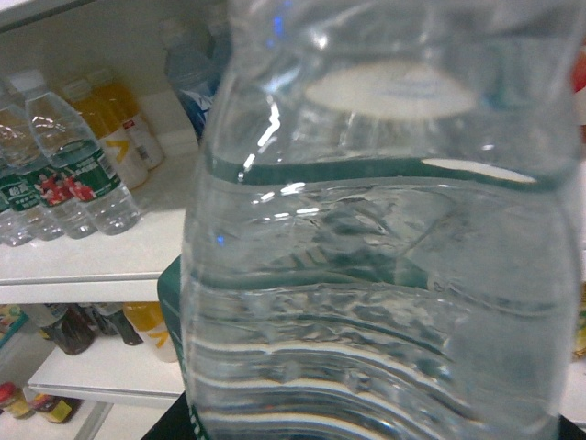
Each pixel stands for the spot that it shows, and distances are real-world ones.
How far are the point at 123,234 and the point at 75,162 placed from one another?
12.0 centimetres

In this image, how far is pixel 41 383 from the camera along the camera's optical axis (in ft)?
2.479

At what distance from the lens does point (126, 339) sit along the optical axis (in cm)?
74.7

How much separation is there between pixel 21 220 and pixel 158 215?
0.705 ft

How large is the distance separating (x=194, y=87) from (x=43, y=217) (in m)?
0.301

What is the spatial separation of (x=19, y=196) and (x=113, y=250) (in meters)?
0.164

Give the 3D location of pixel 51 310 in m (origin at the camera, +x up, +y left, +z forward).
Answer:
(-0.179, 0.478, 0.728)

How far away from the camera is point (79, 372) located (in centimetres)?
74.9

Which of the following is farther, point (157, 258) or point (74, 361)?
point (74, 361)

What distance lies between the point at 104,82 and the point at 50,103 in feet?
0.691

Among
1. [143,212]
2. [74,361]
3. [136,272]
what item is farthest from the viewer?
[74,361]

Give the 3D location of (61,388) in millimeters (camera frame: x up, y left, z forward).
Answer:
(-340, 467, 737)

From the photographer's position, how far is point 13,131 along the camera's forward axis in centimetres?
46.9

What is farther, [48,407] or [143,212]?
[48,407]

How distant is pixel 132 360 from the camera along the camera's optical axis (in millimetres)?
734

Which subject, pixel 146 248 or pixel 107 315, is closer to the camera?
pixel 146 248

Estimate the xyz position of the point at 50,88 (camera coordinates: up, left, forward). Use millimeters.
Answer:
(160, 296, 455)

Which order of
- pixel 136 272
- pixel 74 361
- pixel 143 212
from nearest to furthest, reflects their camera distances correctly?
pixel 136 272 < pixel 143 212 < pixel 74 361

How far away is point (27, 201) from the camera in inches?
21.03

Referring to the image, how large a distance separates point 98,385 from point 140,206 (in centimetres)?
38.5

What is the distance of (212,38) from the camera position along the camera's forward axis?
51.5 centimetres

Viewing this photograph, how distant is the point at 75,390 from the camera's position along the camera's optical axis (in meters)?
0.723

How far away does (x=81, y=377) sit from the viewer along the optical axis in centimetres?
73.9
